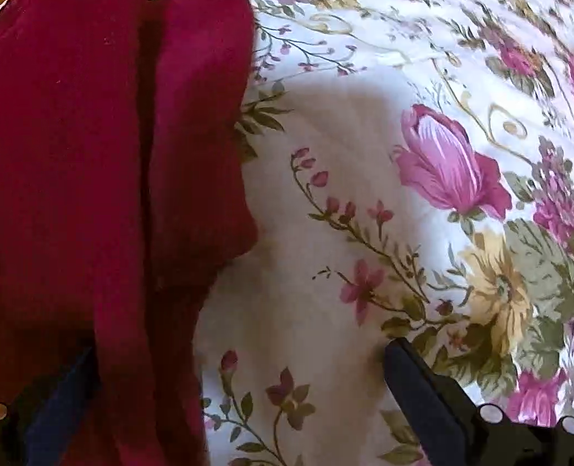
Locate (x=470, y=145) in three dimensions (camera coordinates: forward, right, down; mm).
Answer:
(151, 94, -45)

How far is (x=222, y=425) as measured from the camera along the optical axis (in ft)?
0.321

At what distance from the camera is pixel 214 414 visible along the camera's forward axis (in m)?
0.099

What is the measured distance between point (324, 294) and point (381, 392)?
0.041 m

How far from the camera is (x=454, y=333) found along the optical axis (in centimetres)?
11.5

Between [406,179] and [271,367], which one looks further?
[406,179]

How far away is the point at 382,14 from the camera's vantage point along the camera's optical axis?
19.4cm

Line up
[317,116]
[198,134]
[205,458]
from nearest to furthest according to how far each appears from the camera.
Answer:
[205,458] < [198,134] < [317,116]

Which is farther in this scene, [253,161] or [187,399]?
[253,161]

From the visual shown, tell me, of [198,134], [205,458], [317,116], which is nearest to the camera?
[205,458]

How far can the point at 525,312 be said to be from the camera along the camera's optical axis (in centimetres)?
11.9

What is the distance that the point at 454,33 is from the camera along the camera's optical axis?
0.635 feet

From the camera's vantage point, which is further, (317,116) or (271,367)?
(317,116)

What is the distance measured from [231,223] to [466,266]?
3.72 inches

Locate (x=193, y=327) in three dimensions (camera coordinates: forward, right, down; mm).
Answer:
(110, -32, 32)

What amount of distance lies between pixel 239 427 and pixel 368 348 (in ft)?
0.168

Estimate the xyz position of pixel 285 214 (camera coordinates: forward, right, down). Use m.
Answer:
(0.129, 0.000, -0.007)

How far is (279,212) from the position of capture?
12.9 cm

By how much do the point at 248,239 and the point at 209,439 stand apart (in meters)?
0.071

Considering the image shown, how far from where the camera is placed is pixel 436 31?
0.192m

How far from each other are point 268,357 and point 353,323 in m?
0.032

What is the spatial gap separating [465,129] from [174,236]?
150 mm

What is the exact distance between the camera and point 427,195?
0.137 meters
